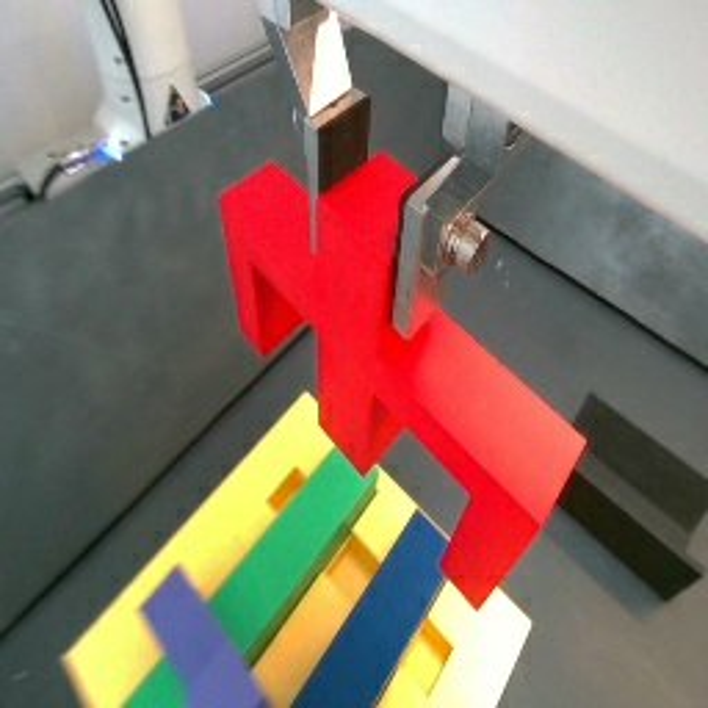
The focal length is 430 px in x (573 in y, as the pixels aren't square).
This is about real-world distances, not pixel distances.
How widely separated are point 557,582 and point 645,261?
326mm

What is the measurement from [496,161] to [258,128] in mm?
426

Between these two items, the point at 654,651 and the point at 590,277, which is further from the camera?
the point at 590,277

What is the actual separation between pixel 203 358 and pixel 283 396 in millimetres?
88

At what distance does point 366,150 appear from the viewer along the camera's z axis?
15.0cm

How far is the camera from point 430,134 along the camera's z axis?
62.9 centimetres

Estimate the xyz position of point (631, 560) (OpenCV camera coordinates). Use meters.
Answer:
(0.248, 0.132, 0.371)

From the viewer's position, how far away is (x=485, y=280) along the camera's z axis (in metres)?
0.562

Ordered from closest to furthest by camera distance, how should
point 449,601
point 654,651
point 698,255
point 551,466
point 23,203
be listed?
point 551,466 → point 449,601 → point 654,651 → point 698,255 → point 23,203

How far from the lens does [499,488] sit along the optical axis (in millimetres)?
136

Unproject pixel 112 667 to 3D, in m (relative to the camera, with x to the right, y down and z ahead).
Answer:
(-0.157, 0.157, 0.288)

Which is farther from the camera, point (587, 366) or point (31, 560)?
point (587, 366)

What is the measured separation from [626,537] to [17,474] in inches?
19.91

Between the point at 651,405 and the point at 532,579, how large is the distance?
220 mm

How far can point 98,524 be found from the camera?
381mm

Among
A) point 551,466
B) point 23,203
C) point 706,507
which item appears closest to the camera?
point 551,466

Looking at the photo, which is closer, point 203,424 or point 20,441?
point 20,441

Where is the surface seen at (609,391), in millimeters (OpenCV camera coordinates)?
(292, 29, 475)

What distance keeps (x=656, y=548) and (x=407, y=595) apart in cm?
21.9

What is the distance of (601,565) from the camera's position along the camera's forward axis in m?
0.380

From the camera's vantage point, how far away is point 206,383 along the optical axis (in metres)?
0.440

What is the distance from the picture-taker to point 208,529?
33.7cm

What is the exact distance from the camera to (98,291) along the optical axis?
1.271ft
